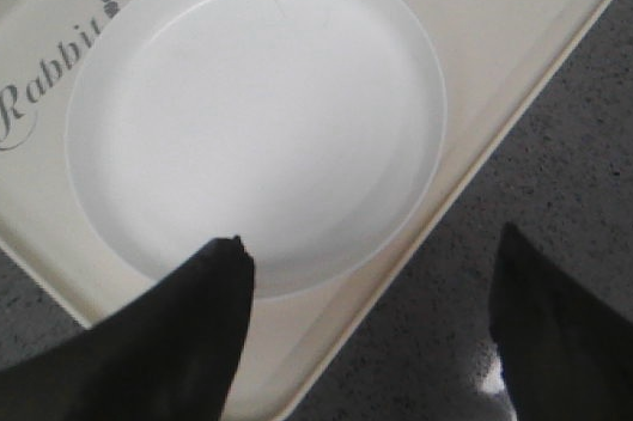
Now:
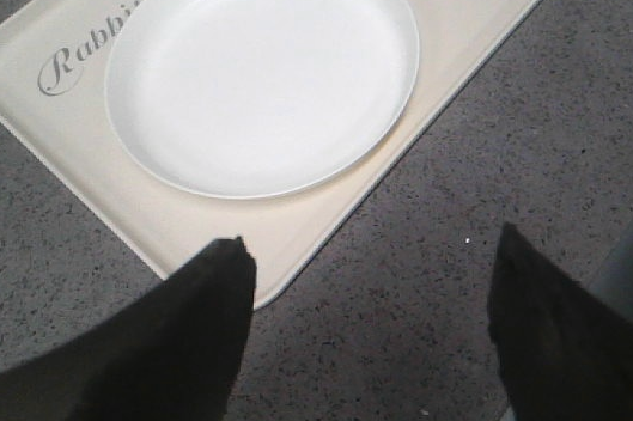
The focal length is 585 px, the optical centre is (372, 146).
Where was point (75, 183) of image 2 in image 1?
[44, 267]
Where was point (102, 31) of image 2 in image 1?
[54, 62]
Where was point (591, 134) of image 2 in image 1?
out of view
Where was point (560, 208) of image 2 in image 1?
[609, 300]
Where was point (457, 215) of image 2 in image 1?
hidden
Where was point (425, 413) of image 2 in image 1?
out of view
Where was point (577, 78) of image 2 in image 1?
[628, 130]
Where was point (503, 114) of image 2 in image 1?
[542, 176]
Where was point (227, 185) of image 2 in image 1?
hidden
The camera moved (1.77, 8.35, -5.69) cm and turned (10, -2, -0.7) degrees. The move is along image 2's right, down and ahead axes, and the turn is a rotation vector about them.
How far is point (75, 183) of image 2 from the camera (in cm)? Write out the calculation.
Same point in image 1: (44, 267)
Lens distortion: small
With the camera's turn undone = (44, 267) rotated by (-10, 2, 0.7) degrees = (52, 371)
Disparity in y = 371 − 183 = 188 px
Pixels from centre = 371 − 146 = 225 px
Depth = (focal length × move down − pixels from centre × move ahead) / disparity = (585 × 8.35 − 225 × (-5.69)) / 188 = (4884.75 − (-1280.25)) / 188 = 6165 / 188 = 32.8 cm
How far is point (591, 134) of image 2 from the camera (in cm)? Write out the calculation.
Same point in image 1: out of view, so can't triangulate
Depth by eye ≈ 32.2 cm
